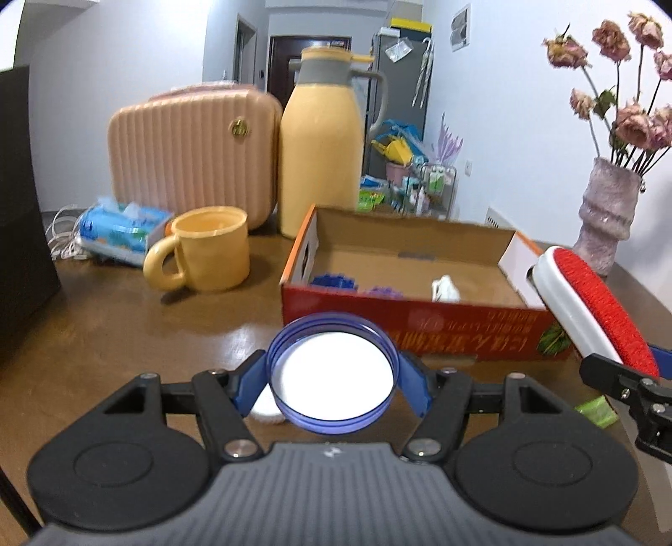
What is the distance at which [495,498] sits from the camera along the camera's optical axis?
4.0 centimetres

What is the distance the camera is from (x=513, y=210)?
4.098 ft

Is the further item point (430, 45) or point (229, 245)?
point (430, 45)

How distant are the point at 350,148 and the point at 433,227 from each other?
0.177 meters

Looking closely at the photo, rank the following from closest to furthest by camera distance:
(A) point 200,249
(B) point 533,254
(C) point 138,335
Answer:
(C) point 138,335, (A) point 200,249, (B) point 533,254

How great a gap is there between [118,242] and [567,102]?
1.373m

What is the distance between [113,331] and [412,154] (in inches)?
103.21

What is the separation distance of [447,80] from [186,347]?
103.55 inches

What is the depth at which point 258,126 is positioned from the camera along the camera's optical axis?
16.51 inches

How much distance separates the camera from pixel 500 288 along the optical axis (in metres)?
0.419

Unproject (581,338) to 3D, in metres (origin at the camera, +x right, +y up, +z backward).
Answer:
(0.145, -0.034, -0.140)

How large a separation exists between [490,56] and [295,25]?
3.575 meters

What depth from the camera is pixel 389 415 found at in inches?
9.22

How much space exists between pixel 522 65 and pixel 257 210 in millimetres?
1432

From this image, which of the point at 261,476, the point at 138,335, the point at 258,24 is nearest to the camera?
the point at 261,476

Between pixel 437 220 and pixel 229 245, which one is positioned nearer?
pixel 229 245

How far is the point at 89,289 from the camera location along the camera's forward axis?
13.50 inches

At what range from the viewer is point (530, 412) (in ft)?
0.259

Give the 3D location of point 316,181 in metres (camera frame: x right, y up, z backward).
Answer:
(-0.027, 0.152, -0.468)

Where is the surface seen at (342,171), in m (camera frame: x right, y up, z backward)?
(0.014, 0.170, -0.473)

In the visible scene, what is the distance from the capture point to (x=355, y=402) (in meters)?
0.135

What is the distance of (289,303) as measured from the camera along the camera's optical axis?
0.263 meters

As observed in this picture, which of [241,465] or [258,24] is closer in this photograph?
[241,465]
